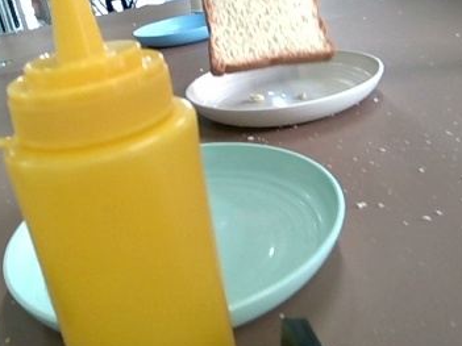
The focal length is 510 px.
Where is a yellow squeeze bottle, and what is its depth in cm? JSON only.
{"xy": [104, 167], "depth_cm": 10.8}
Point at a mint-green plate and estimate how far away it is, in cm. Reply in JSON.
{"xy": [277, 204], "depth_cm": 32.4}
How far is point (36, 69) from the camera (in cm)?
10.9
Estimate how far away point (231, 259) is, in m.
0.286
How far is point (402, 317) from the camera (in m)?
0.229
